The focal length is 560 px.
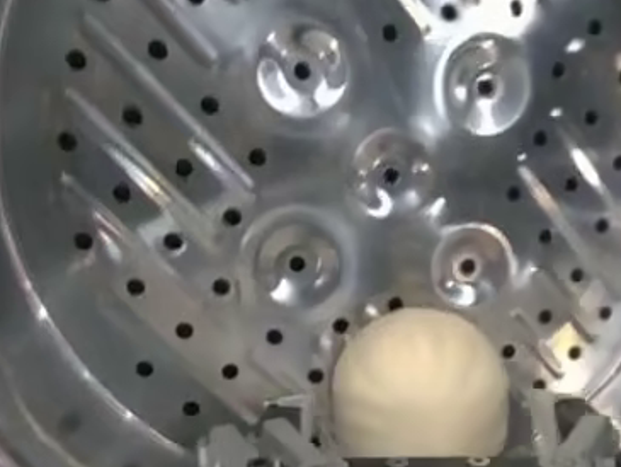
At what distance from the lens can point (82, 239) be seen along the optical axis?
0.222 meters

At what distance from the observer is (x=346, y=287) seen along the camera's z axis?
0.232 metres

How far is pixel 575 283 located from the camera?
0.238m

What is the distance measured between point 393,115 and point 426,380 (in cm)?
10.4

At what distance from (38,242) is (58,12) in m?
0.078

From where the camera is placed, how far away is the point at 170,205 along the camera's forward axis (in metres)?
0.222

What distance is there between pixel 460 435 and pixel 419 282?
65 millimetres

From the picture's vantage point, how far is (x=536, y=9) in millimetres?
217

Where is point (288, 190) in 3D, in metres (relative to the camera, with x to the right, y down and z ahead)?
(-0.008, -0.016, 0.223)

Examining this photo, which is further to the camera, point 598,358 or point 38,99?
point 598,358

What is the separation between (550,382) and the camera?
0.805 feet

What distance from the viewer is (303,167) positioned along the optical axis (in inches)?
8.75

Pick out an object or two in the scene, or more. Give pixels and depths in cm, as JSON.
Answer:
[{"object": "perforated tray", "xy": [359, 174], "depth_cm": 22.4}]

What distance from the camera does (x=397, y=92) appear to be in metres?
0.220

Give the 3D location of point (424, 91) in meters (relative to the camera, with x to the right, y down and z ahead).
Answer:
(0.045, -0.056, 0.220)

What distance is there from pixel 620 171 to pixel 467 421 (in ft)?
0.421
